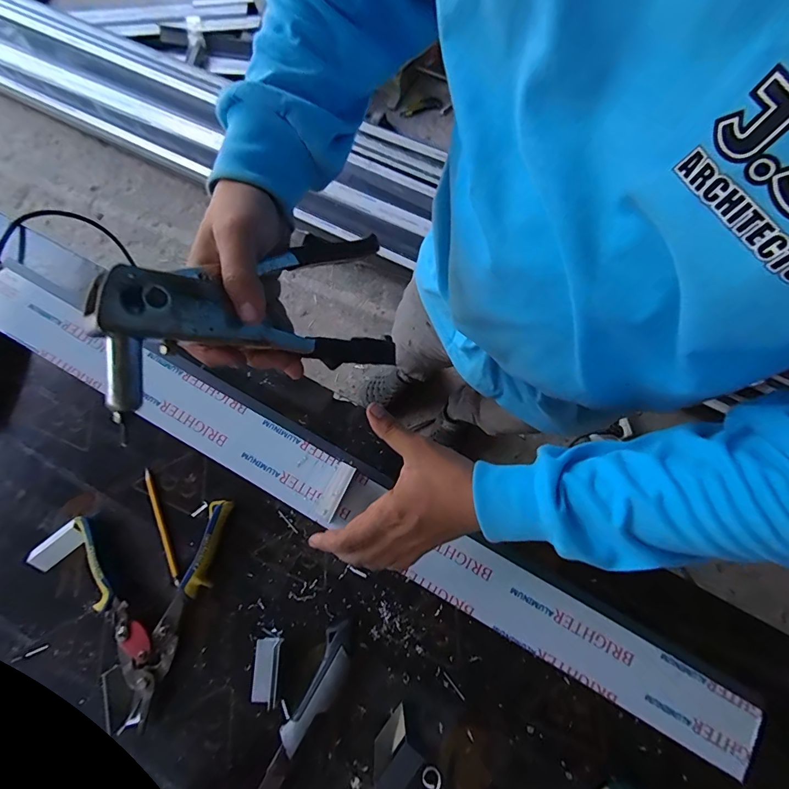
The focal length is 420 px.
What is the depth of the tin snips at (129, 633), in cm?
46.2
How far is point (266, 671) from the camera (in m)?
0.43
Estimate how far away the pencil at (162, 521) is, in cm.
48.5
